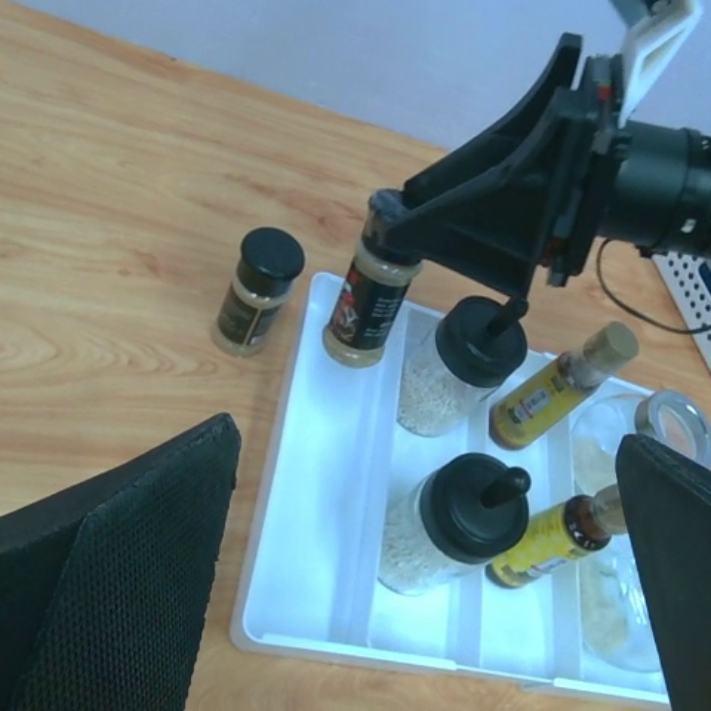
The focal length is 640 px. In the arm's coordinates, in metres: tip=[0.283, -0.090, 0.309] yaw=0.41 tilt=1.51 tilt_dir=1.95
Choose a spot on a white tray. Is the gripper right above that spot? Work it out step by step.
White tray: at (316, 611)
Spot straight below the gripper: (209, 662)
Error right in the picture: about 0.058 m
Error up in the picture: about 0.037 m
Picture right, in the arm's axes = (cos(yaw), sin(yaw)) = (cos(0.41), sin(0.41)) = (0.917, 0.399)
Picture up, in the arm's axes = (-sin(yaw), cos(yaw)) = (-0.399, 0.917)
Move = error right * picture right + error up * picture up = 0.058 * (0.917, 0.399) + 0.037 * (-0.399, 0.917) = (0.038, 0.057) m
Goal = tip + move = (0.283, -0.090) + (0.038, 0.057) = (0.321, -0.033) m
Length of the move = sqrt(0.038^2 + 0.057^2) = 0.069 m
Lined up (within 0.02 m)? 0.069 >= 0.02, so no
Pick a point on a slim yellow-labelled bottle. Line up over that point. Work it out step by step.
Slim yellow-labelled bottle: at (547, 396)
Spot straight below the gripper: (209, 662)
Error right in the picture: about 0.191 m
Error up in the picture: about 0.191 m
Picture right, in the arm's axes = (cos(yaw), sin(yaw)) = (cos(0.41), sin(0.41)) = (0.917, 0.399)
Picture up, in the arm's axes = (-sin(yaw), cos(yaw)) = (-0.399, 0.917)
Move = error right * picture right + error up * picture up = 0.191 * (0.917, 0.399) + 0.191 * (-0.399, 0.917) = (0.099, 0.251) m
Goal = tip + move = (0.283, -0.090) + (0.099, 0.251) = (0.382, 0.161) m
Length of the move = sqrt(0.099^2 + 0.251^2) = 0.270 m
Lined up to begin with (within 0.02 m)? 0.270 >= 0.02, so no
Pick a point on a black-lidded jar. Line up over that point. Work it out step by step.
Black-lidded jar: at (273, 258)
Spot straight below the gripper: (209, 662)
Error right in the picture: about -0.028 m, after correcting for the viewing angle (in raw pixels, the point is right of the landing spot)
Error up in the picture: about 0.212 m
Picture right, in the arm's axes = (cos(yaw), sin(yaw)) = (cos(0.41), sin(0.41)) = (0.917, 0.399)
Picture up, in the arm's axes = (-sin(yaw), cos(yaw)) = (-0.399, 0.917)
Move = error right * picture right + error up * picture up = -0.028 * (0.917, 0.399) + 0.212 * (-0.399, 0.917) = (-0.110, 0.183) m
Goal = tip + move = (0.283, -0.090) + (-0.110, 0.183) = (0.173, 0.093) m
Length of the move = sqrt((-0.110)^2 + 0.183^2) = 0.214 m
Lined up to begin with (within 0.02 m)? 0.214 >= 0.02, so no
